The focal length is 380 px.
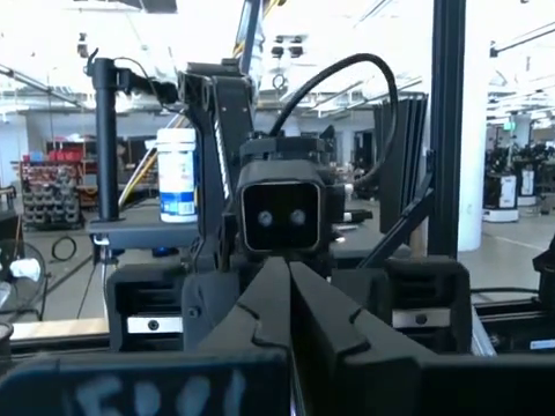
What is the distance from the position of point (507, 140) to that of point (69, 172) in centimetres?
563.5

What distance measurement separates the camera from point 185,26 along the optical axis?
403.0 centimetres

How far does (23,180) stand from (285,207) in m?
4.994

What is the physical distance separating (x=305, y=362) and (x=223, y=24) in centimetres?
438.3

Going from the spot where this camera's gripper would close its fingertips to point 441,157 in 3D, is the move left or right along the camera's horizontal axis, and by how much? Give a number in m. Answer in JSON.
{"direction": "right", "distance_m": 0.234}

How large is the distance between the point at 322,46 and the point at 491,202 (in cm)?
305.9

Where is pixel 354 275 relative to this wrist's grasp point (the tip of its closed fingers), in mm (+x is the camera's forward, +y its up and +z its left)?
(78, -13, -34)

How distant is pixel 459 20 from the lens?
0.539 m

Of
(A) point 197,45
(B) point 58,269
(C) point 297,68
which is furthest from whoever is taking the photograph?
(C) point 297,68

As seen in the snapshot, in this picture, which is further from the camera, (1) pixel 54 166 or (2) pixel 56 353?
(1) pixel 54 166

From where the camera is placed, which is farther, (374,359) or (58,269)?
(58,269)

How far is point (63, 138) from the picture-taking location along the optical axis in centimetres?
450.4

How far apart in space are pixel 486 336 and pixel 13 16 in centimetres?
519.5

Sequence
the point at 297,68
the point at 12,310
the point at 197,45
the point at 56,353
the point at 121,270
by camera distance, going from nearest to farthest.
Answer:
the point at 121,270 → the point at 56,353 → the point at 12,310 → the point at 197,45 → the point at 297,68

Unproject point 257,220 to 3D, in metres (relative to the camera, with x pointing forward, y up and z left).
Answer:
(0.212, -0.007, 0.012)

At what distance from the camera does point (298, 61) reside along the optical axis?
4651mm

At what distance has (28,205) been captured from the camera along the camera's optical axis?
4.226m

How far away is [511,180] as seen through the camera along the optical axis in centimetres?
502.0

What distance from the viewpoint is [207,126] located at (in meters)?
0.451

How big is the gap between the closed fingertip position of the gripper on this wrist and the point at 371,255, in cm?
48.0

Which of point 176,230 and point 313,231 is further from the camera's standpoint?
point 176,230

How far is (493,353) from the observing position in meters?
0.502

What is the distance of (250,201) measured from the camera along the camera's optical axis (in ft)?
0.688

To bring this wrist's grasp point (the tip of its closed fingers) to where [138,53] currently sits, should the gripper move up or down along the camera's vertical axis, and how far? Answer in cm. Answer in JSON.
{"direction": "up", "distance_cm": 181.0}

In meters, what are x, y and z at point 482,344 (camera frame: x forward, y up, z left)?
(0.511, -0.184, -0.274)

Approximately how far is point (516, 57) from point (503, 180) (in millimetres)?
1570

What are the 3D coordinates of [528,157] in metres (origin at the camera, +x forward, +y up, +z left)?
(5.039, 0.657, -3.281)
